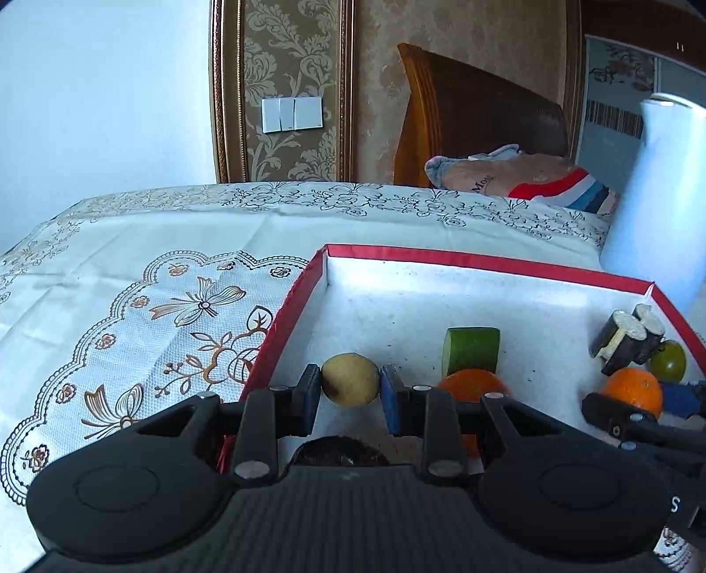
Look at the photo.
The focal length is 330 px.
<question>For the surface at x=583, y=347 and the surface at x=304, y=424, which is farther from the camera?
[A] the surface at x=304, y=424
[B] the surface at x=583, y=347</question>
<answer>[B] the surface at x=583, y=347</answer>
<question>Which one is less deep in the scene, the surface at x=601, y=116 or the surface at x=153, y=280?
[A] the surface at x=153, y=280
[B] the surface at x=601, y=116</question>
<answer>[A] the surface at x=153, y=280</answer>
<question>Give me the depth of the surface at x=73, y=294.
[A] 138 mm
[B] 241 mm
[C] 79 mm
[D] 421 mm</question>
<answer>[B] 241 mm</answer>
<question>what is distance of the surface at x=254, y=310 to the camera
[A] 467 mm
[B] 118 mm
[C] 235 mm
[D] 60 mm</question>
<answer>[C] 235 mm</answer>
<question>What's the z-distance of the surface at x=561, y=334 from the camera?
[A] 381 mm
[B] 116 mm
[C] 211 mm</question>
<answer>[C] 211 mm</answer>
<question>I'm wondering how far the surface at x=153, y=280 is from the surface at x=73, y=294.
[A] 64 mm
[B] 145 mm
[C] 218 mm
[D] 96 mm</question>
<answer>[D] 96 mm</answer>
